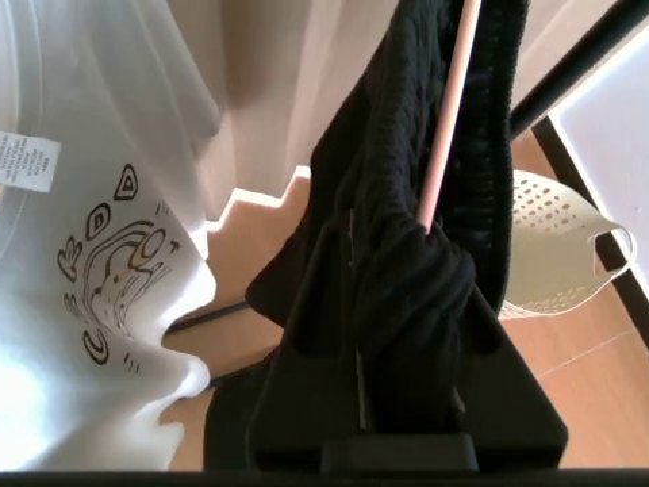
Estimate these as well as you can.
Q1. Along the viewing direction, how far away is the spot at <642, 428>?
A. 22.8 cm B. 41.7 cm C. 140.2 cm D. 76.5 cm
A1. C

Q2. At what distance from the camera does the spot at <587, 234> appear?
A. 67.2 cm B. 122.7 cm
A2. B

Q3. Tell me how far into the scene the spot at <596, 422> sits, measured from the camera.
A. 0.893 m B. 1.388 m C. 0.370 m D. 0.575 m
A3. B

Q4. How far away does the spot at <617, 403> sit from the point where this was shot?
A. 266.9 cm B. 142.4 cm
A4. B

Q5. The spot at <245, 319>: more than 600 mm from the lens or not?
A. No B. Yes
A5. B

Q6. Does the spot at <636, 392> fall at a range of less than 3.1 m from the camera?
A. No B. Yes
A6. B

